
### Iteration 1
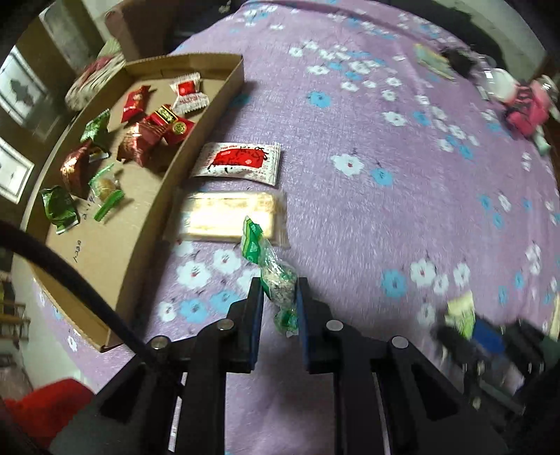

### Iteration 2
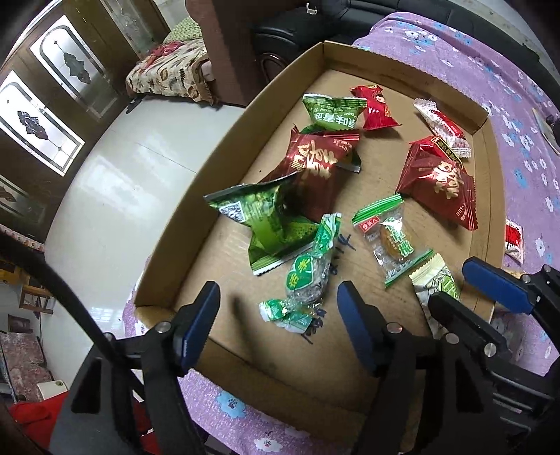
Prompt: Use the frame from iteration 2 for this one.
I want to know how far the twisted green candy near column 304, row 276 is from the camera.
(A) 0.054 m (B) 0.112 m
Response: (B) 0.112 m

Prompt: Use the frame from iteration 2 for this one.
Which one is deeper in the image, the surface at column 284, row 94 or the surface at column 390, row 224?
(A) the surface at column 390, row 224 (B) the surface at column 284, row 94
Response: (B) the surface at column 284, row 94

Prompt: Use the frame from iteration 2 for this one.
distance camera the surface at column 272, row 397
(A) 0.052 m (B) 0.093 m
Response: (B) 0.093 m

